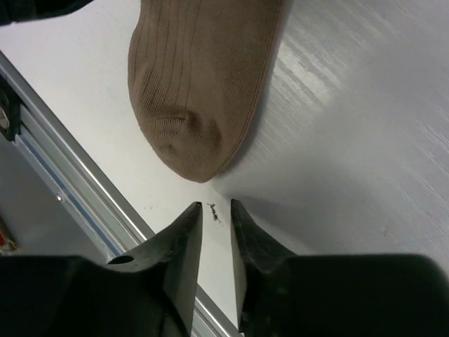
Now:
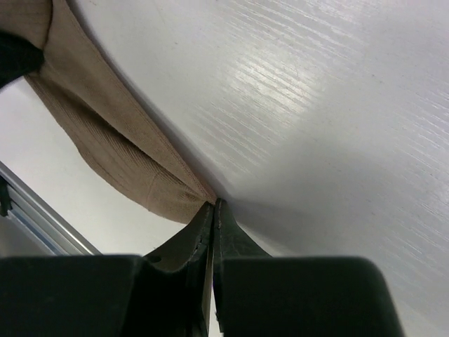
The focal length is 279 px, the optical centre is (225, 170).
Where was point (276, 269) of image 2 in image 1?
on the gripper
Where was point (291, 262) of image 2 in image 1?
on the gripper
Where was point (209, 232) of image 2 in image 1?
on the gripper
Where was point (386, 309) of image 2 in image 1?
on the gripper
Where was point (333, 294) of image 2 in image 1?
on the gripper
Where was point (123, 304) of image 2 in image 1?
on the gripper
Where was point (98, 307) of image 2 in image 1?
on the gripper
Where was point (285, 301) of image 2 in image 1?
on the gripper
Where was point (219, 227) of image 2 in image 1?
on the gripper
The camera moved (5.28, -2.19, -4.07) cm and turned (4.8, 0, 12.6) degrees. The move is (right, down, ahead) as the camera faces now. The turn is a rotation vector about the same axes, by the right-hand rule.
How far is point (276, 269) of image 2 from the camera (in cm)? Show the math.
Match in image 1: it moves with the camera, so can't triangulate
Depth ≈ 3.3 cm
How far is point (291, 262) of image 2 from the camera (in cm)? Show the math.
Match in image 1: it moves with the camera, so can't triangulate
Depth ≈ 3.4 cm
